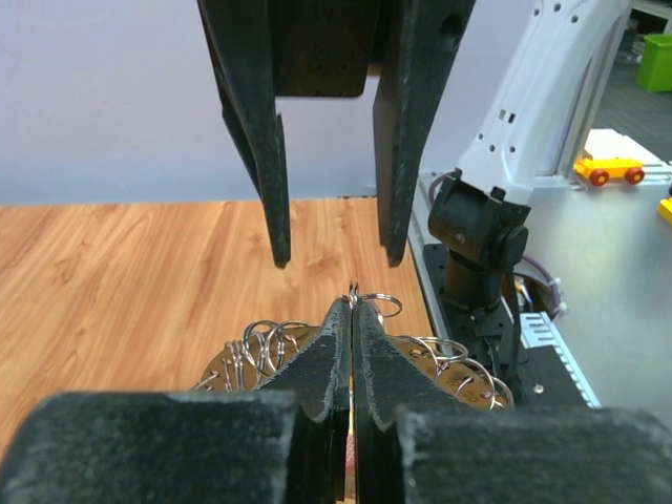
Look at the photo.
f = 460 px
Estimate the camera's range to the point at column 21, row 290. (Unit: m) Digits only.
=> 0.537
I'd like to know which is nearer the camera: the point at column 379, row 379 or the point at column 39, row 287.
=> point at column 379, row 379
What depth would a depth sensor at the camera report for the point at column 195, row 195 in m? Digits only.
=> 0.775
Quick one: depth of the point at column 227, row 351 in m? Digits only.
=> 0.443
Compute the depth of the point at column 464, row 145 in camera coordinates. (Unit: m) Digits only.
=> 0.741
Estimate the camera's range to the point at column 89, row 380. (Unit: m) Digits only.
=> 0.435
